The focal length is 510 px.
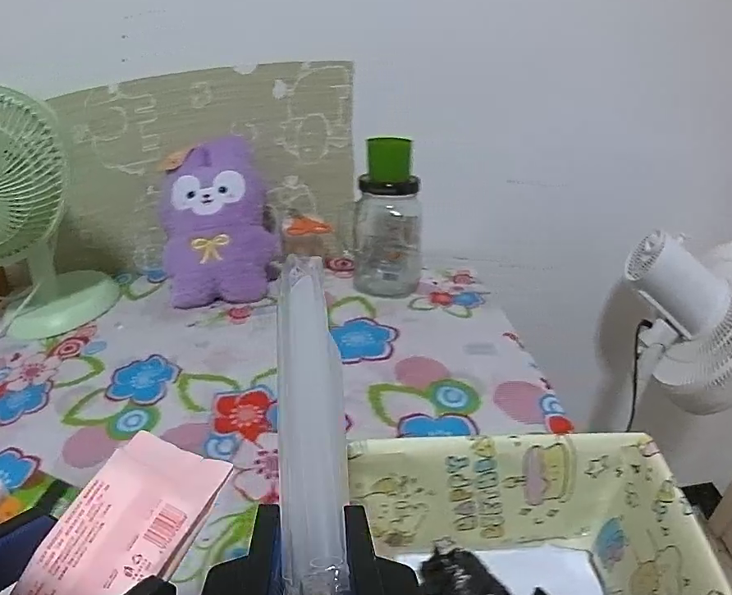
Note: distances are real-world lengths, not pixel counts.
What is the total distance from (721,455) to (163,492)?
142.6 centimetres

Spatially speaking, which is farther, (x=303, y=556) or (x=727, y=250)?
(x=727, y=250)

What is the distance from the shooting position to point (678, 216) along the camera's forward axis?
0.77 meters

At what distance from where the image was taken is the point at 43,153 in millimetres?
440

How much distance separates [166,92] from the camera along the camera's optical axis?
617 mm

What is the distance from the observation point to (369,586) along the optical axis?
0.08m

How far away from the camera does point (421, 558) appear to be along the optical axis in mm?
269

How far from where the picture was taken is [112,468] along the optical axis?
0.448 ft

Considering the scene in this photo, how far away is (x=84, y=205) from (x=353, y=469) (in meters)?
0.63

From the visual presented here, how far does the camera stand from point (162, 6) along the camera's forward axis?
563 mm

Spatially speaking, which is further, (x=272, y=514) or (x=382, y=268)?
(x=382, y=268)

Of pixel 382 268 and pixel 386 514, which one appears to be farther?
pixel 382 268

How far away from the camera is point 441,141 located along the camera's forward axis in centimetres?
69.5

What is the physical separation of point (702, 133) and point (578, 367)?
0.50m

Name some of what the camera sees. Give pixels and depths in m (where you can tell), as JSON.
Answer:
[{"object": "yellow paper box", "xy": [665, 530], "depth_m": 0.209}, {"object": "long clear plastic pack", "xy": [308, 407]}, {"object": "white fan", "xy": [706, 325], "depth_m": 0.630}]

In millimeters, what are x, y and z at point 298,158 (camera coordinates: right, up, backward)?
(-89, 195, -685)

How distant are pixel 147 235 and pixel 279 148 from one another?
9.17 inches

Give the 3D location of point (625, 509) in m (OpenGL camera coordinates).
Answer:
(0.157, -0.115, -0.251)
